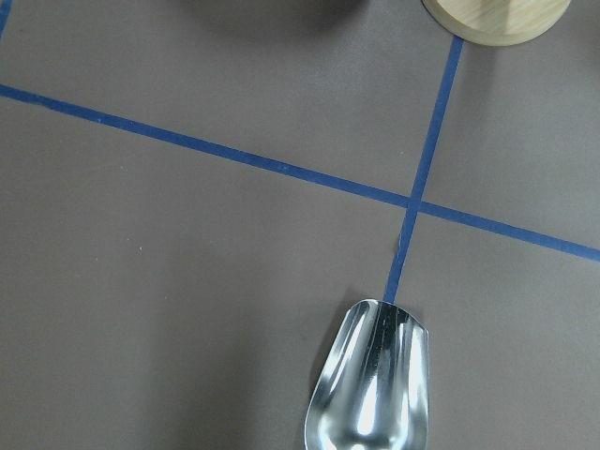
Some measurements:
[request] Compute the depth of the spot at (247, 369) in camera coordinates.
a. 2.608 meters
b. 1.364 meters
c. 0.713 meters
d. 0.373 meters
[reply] d
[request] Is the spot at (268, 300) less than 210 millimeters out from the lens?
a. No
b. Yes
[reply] a
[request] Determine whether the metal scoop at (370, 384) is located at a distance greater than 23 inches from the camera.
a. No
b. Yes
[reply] a
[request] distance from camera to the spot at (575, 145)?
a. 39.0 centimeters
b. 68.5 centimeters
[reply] a
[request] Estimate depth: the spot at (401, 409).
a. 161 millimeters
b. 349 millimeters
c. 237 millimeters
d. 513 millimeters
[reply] b
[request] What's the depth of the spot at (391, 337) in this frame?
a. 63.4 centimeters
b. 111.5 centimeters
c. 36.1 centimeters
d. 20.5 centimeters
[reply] c
